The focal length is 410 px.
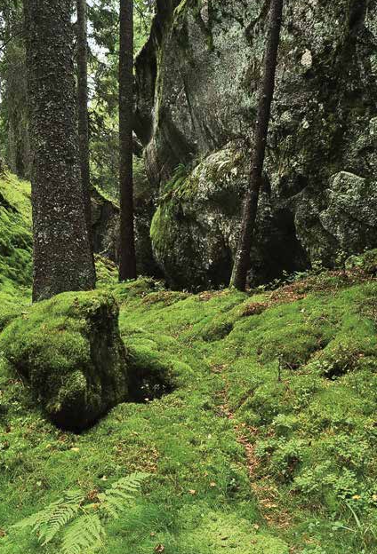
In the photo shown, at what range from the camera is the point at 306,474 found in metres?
4.30

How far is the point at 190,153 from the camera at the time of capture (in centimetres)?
1623

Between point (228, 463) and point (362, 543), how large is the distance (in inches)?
62.8

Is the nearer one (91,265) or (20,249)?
(91,265)

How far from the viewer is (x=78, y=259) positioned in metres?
6.90

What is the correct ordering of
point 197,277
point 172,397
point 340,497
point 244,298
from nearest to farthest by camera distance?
point 340,497, point 172,397, point 244,298, point 197,277

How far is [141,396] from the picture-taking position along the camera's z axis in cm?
627

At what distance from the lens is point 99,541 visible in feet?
10.7

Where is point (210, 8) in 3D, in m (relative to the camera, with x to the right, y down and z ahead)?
(0.73, -8.96, 13.73)

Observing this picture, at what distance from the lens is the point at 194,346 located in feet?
27.9

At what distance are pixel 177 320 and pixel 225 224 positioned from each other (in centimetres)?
442

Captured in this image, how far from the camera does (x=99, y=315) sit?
18.9ft

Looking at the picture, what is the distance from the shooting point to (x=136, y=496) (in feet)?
12.6

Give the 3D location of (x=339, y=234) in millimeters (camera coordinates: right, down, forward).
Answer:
(3775, -1058, 10179)

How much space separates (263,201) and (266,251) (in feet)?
4.83

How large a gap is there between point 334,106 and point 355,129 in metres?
0.91

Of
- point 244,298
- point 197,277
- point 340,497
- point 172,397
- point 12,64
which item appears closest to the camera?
point 340,497

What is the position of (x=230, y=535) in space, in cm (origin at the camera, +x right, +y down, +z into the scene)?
(37, 224, 352)

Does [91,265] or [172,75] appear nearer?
[91,265]

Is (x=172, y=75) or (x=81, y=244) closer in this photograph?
(x=81, y=244)

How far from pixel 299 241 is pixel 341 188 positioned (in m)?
1.92

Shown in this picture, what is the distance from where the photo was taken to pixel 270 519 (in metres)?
3.86

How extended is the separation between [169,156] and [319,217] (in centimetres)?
894
